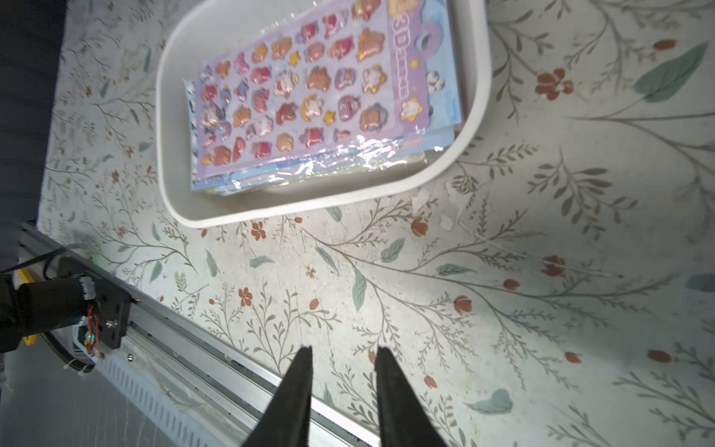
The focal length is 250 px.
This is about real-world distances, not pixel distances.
**How far is pixel (276, 70) located from pixel (198, 160)? Tell me briefly.**
About 9.9cm, straight-line.

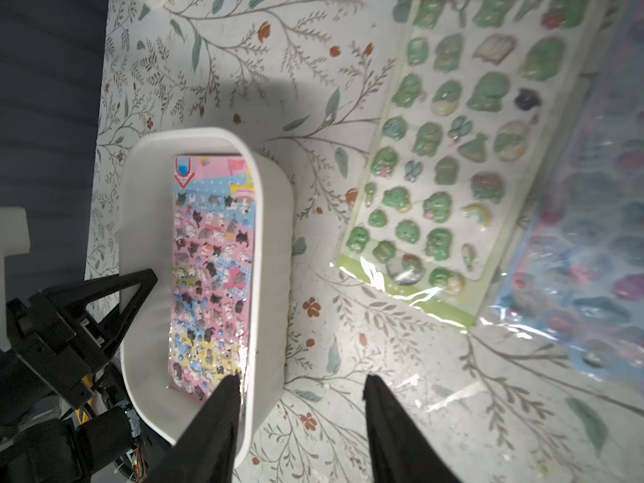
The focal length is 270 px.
**How far is pixel (133, 362) located from pixel (133, 56)? Tell me briefly.**
About 36.3cm, straight-line.

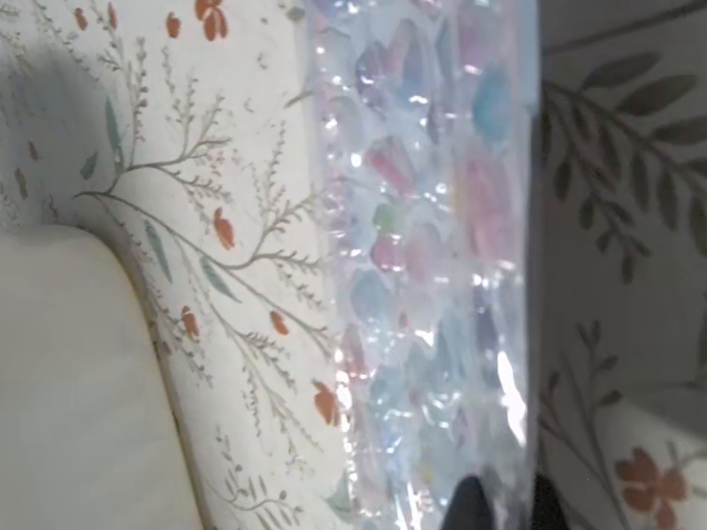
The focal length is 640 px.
**How far is pixel (314, 85) located from pixel (590, 337)? Tell me briefly.**
About 7.7cm, straight-line.

